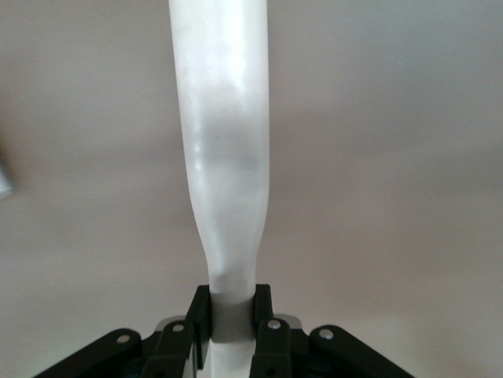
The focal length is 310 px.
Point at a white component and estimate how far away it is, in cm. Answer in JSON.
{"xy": [218, 35], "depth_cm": 13.0}
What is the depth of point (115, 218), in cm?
37.9
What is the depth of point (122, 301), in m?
0.43
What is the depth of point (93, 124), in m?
0.34
